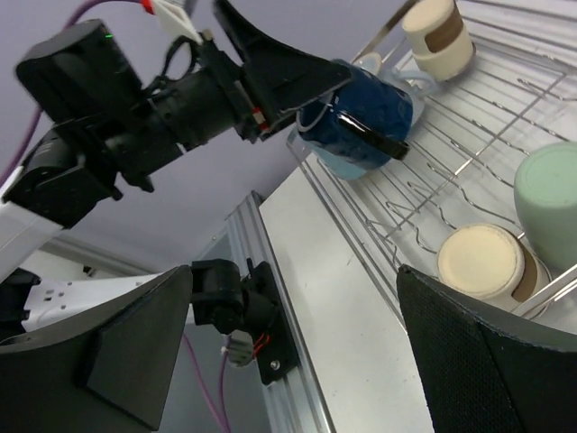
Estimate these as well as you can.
If you swept your gaze across the photo from one side edge to the other, which edge, right or left, should you start from to reach the pale green handleless tumbler at pixel <545, 178> as late as possible?
Answer:
left
If a person looks straight into the lens, is the pale green handleless tumbler at pixel <545, 178> on their right side relative to the navy mug at pixel <359, 122>?
Answer:
no
